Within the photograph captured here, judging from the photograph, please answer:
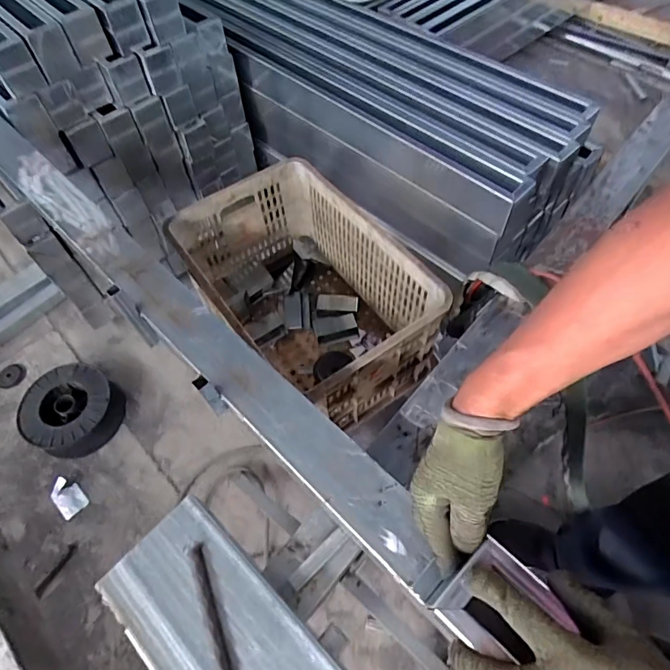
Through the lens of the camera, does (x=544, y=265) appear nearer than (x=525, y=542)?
Yes

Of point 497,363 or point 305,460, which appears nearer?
point 497,363

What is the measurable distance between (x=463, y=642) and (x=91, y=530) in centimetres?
114.3

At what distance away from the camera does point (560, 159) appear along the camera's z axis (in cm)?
98.4

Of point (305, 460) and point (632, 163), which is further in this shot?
point (632, 163)

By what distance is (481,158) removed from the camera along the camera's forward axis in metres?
1.007

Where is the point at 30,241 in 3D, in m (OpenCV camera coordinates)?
(-0.756, -0.232, 1.149)

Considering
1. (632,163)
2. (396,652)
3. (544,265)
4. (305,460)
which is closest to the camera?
(305,460)

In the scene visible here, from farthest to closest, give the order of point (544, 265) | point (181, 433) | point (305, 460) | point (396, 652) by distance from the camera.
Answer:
point (181, 433), point (396, 652), point (544, 265), point (305, 460)

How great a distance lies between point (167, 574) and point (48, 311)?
4.587 feet

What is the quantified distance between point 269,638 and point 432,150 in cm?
95.8

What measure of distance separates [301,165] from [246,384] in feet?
1.911

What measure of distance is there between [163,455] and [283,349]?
572 millimetres

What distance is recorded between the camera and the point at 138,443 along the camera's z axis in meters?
1.354

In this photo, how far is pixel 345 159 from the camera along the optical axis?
1249mm

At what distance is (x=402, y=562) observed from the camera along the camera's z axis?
51.3 centimetres

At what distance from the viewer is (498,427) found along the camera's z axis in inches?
16.05

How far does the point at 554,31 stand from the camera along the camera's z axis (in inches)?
91.46

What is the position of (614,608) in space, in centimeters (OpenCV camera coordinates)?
(65.6, 64.0, 108.6)

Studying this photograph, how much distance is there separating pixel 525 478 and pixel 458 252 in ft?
2.161

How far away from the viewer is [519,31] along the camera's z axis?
87.31 inches

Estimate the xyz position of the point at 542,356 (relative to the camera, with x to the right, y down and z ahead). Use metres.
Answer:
(0.173, 0.018, 0.385)

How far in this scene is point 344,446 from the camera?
577 mm
